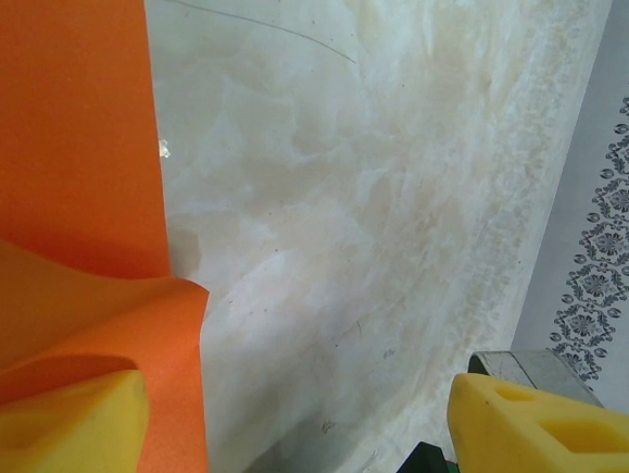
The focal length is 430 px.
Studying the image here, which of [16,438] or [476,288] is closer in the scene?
[16,438]

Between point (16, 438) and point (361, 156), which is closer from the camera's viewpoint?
point (16, 438)

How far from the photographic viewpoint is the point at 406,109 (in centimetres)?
16.7

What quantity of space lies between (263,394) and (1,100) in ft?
0.364

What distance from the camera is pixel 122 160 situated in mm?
78

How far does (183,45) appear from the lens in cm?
8.3

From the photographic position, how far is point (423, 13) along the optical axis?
0.515ft

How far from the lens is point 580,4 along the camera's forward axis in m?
0.371

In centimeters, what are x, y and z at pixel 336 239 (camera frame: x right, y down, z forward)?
(0.8, 0.1, 15.0)

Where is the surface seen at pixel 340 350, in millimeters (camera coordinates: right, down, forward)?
(11, 47, 177)

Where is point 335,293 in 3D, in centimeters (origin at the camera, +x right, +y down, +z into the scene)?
(0.8, 2.1, 16.0)

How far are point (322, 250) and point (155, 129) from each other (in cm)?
7.6

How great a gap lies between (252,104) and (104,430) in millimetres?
75

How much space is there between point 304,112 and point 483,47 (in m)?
0.144

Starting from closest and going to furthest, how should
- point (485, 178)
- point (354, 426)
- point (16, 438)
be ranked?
point (16, 438) → point (354, 426) → point (485, 178)

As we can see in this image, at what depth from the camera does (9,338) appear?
67mm

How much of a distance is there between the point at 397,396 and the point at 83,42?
24.1cm

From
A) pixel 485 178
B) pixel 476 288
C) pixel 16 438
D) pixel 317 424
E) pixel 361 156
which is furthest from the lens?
pixel 476 288

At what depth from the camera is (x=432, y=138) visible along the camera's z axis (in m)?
0.194

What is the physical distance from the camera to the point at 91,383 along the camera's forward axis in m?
0.080

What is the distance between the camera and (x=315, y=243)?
14.1 centimetres

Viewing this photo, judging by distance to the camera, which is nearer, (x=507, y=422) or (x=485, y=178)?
(x=507, y=422)

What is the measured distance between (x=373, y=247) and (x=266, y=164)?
7.6 cm
